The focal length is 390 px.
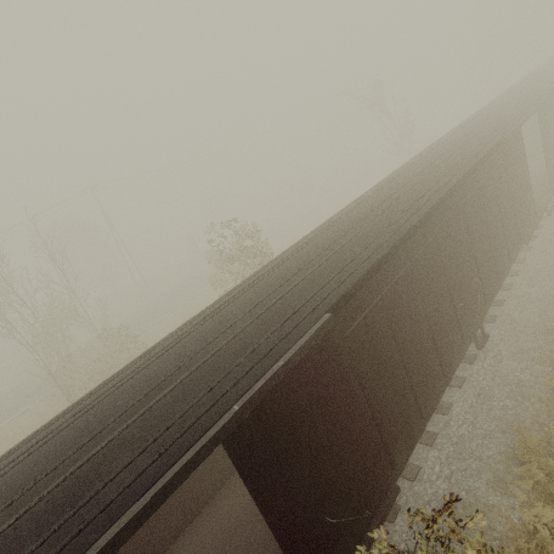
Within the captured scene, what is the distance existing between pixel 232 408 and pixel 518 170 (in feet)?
44.4

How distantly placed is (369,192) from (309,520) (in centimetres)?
952

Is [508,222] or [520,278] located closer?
[508,222]

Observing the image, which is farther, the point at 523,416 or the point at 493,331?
the point at 493,331

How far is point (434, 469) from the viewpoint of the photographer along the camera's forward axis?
820 centimetres

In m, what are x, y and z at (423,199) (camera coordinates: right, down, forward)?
(3.30, -1.72, 9.21)

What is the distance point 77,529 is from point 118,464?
71 cm

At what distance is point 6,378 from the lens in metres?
31.1

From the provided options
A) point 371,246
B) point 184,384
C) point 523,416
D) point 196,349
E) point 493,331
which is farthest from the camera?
point 493,331

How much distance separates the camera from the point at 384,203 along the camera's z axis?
9.75m

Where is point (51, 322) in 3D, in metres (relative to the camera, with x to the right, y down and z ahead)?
(-11.03, 2.25, 18.26)

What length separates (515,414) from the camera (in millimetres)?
8957

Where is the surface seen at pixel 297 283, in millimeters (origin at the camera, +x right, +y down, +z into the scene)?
(334, 137, 6855)

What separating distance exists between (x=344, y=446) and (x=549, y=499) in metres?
4.75

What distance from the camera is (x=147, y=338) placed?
25.7 m

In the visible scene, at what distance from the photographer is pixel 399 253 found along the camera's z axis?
299 inches

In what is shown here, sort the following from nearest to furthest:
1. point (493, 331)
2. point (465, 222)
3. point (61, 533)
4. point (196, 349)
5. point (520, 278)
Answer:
1. point (61, 533)
2. point (196, 349)
3. point (465, 222)
4. point (493, 331)
5. point (520, 278)

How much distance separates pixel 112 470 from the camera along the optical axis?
153 inches

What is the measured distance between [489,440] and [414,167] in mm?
8002

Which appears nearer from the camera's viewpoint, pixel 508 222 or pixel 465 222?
pixel 465 222
